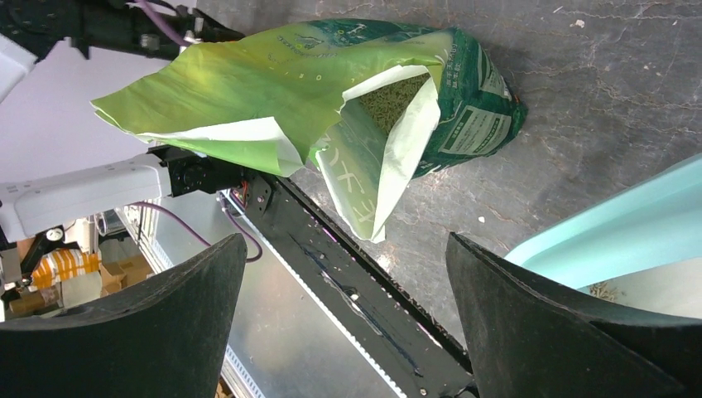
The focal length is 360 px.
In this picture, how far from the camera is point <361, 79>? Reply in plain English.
Depth: 22.8 cm.

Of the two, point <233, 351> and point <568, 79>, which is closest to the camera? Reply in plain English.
point <568, 79>

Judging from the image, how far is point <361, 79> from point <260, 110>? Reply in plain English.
6.9 cm

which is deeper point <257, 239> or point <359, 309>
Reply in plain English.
Point <257, 239> lies farther out.

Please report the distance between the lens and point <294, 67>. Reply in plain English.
25.8 cm or so.

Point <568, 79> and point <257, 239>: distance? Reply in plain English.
54.8 cm or so.

